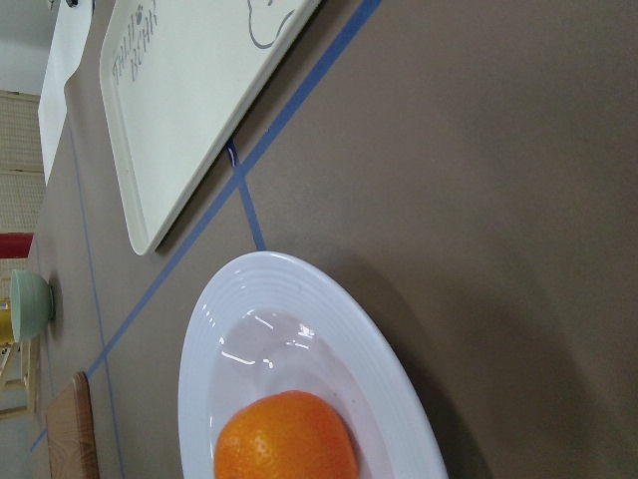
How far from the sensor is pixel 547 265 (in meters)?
0.158

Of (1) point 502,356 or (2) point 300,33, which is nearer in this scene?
(1) point 502,356

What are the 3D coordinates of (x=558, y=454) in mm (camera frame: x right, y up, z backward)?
(81, -73, -156)

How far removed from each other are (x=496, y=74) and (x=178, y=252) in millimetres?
307

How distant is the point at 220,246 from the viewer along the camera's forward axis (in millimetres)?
341

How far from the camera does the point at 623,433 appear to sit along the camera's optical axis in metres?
0.140

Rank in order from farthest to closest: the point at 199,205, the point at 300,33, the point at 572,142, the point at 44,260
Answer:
the point at 44,260 > the point at 199,205 > the point at 300,33 > the point at 572,142

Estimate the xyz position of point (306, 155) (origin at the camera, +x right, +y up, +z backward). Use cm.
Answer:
(-0.8, 4.7, -25.9)

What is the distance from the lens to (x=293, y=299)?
21.7cm

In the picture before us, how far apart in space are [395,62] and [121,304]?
17.47 inches

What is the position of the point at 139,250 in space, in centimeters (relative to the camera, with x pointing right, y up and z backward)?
(-17.4, -1.2, -44.4)

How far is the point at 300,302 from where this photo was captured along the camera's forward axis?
8.38 inches

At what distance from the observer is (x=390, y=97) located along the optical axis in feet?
0.693

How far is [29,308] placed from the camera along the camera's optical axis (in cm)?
80.8

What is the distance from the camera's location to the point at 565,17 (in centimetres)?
15.2

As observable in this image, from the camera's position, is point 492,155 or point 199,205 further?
point 199,205

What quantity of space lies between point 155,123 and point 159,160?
0.123 feet

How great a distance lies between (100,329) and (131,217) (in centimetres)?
22.0

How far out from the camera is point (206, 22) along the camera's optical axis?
0.349 meters

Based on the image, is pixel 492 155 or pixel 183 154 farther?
pixel 183 154

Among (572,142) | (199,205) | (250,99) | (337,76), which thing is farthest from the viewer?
(199,205)

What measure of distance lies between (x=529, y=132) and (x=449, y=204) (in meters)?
0.041

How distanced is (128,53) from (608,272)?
0.501 meters
